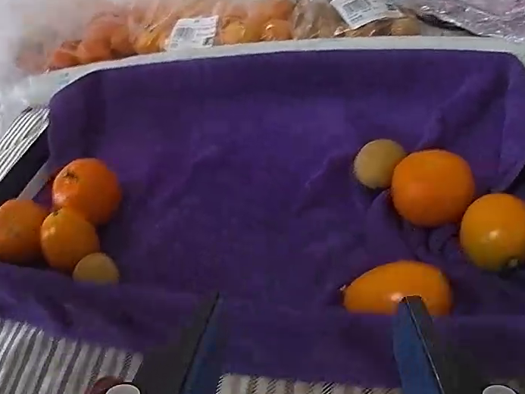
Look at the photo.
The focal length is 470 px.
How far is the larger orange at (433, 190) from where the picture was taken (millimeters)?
Looks like 212 mm.
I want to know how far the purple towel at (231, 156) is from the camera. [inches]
The camera is 11.4 in from the purple towel at (231, 156).
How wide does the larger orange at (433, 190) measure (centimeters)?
Around 4.0 cm, I'd say.
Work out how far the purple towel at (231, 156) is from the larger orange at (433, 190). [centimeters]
Roughly 13.4 cm.
